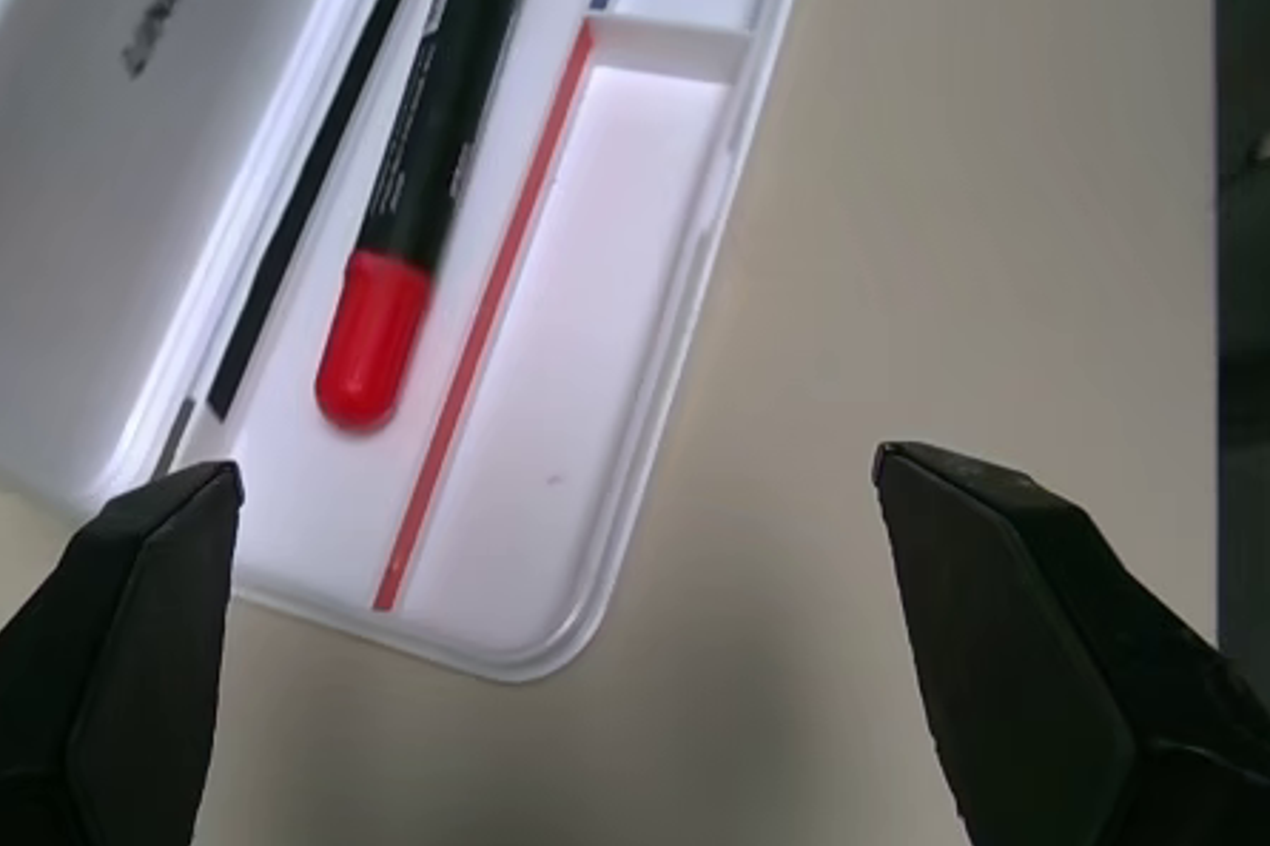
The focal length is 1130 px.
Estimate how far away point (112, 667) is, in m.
0.087
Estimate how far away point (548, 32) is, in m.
0.252
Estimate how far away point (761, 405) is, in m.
0.215
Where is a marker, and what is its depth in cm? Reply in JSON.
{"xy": [422, 178], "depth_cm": 22.9}
